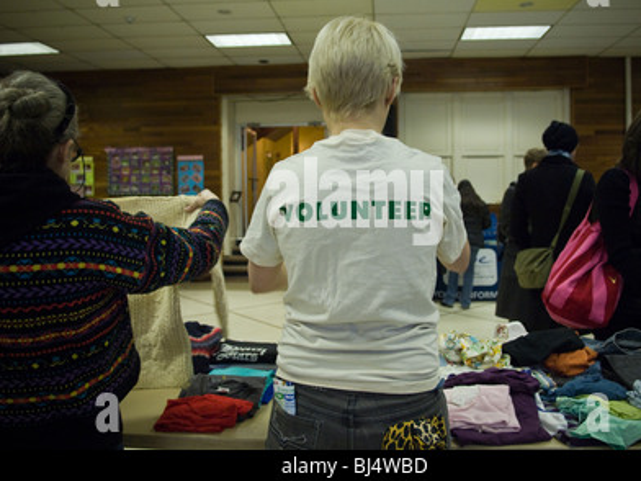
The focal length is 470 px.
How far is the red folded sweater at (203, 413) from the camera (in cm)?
133.9
